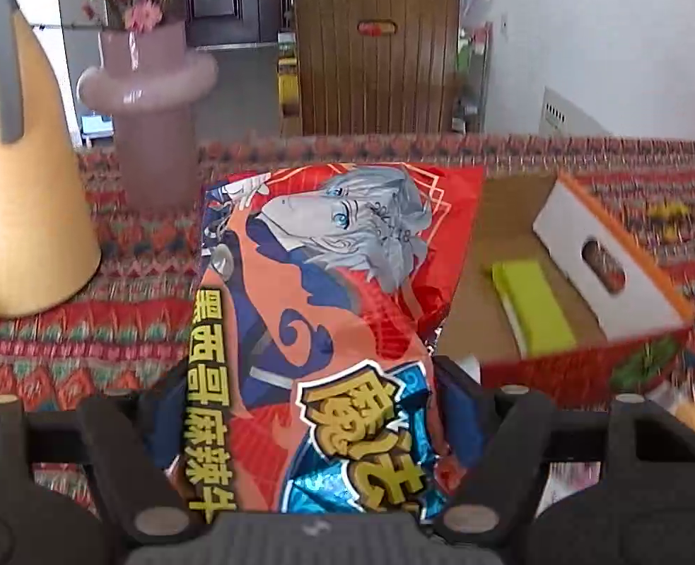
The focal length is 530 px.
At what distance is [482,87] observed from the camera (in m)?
2.09

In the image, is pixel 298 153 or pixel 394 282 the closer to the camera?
pixel 394 282

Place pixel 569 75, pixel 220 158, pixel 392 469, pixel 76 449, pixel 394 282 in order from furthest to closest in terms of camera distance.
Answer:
pixel 569 75 > pixel 220 158 > pixel 394 282 > pixel 392 469 > pixel 76 449

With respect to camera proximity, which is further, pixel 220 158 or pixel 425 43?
pixel 425 43

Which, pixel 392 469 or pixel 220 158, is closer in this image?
pixel 392 469

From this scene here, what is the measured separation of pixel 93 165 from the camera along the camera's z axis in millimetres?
646

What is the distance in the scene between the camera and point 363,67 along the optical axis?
1178 millimetres

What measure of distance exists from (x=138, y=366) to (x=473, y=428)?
316 millimetres

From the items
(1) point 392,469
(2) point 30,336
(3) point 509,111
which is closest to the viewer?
(1) point 392,469

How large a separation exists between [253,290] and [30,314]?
364 mm

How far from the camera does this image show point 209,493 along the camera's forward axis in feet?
0.35

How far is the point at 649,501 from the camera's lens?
6.0 centimetres

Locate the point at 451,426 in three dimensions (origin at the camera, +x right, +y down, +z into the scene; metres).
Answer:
(0.024, 0.034, 0.119)

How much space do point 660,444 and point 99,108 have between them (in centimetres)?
51.7

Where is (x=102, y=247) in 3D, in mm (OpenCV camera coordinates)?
(-245, -32, 490)

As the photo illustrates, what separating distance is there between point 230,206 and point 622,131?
133.4 cm

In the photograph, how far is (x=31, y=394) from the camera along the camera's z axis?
333 millimetres

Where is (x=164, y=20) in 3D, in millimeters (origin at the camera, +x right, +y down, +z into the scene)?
(-176, -251, 443)

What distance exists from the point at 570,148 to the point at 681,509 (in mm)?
757

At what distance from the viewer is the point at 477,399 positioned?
0.11m

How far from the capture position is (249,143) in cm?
69.6

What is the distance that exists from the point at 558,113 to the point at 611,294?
1309 mm

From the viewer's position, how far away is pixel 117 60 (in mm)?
445
